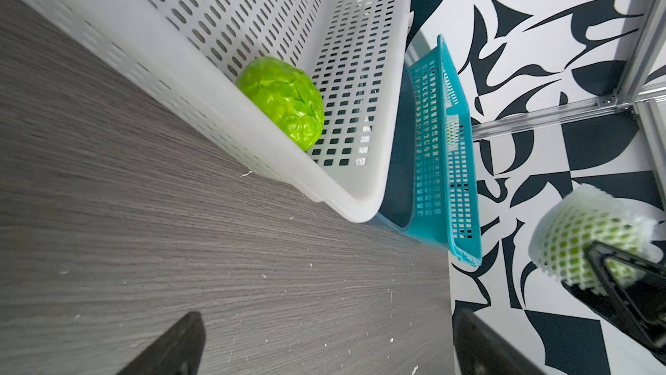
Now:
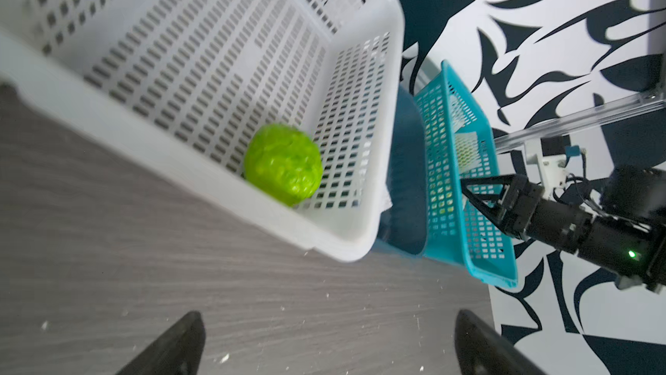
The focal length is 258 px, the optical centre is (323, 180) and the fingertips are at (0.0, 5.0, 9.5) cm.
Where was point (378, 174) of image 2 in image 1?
[387, 132]
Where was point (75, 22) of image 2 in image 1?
out of view
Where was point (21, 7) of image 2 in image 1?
out of view
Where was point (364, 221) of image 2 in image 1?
[371, 181]
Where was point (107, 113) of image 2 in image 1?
out of view
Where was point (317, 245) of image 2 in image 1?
[330, 198]
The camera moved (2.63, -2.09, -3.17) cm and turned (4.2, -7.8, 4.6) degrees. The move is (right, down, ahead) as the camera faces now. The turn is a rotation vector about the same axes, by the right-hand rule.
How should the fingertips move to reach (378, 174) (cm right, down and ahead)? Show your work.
Same point in image 1: (387, 132)
Lens distortion: small
Corrected for the turn = (387, 132) rotated by (-4.2, 7.8, -4.6) degrees = (421, 143)
Disparity in x = 421 - 378 = 43 px
Pixels from centre = 421 - 323 = 98 px
Depth = (focal length * move right - pixels from centre * move ahead) / disparity = (258 * 2.63 - 98 * (-3.17)) / 43 = (678.54 - (-310.66)) / 43 = 989.2 / 43 = 23.0 cm
Right of the camera = (x - centre x) * depth / focal length = (378 - 323) * 23.0 / 258 = 4.9 cm
Down from the camera = (y - centre y) * depth / focal length = (174 - 180) * 23.0 / 258 = -0.5 cm
Offset = (right, down, depth) - fingertips = (4.9, -0.5, 23.0) - (0.0, 5.0, 9.5) = (4.9, -5.5, 13.5) cm
Between the fingers? no
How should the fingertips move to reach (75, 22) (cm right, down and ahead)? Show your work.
Same point in image 1: out of view, so can't triangulate
Depth by eye ≈ 16.6 cm
Right of the camera ≈ -16.1 cm
Down from the camera ≈ -9.5 cm
Offset = (right, down, depth) - fingertips = (-16.1, -9.5, 16.6) - (0.0, 5.0, 9.5) = (-16.1, -14.5, 7.1) cm
Between the fingers? no
